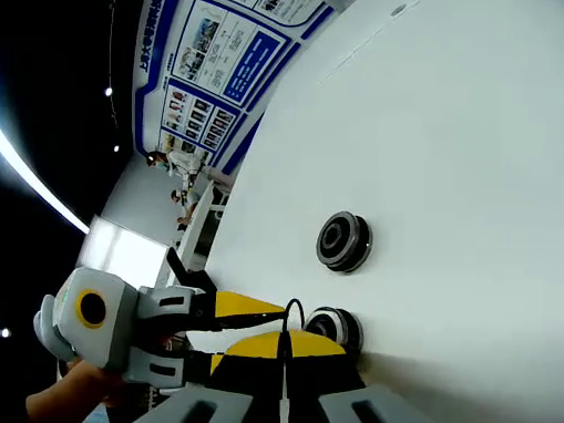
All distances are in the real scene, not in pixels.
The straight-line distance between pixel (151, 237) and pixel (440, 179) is 408 cm.
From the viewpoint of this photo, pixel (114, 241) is 318 cm away.
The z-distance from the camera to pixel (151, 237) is 348 cm.
